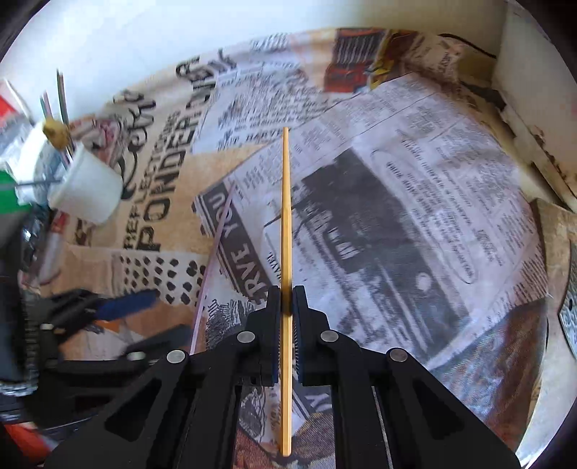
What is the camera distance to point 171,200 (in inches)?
8.27

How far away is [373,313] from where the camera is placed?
0.135 meters

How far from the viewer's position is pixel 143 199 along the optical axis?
0.225 metres

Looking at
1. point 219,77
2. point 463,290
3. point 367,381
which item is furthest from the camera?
point 219,77

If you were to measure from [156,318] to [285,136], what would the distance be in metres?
0.200

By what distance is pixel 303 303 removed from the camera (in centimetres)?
10.3

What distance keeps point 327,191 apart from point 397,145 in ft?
0.266

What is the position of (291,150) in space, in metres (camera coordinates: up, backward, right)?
(0.078, -0.190, 0.009)

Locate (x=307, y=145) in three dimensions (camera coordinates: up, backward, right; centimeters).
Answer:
(8.4, -18.7, 2.2)

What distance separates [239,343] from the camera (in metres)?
0.075

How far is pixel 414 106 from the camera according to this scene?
0.574ft

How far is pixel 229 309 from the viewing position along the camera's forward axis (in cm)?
15.9

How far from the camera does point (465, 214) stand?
0.439ft

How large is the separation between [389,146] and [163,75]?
32.0cm

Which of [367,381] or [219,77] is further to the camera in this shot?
[219,77]

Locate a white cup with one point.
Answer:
(87, 188)

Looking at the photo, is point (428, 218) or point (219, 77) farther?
point (219, 77)

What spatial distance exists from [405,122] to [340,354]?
0.691ft

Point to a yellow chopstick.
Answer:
(285,217)
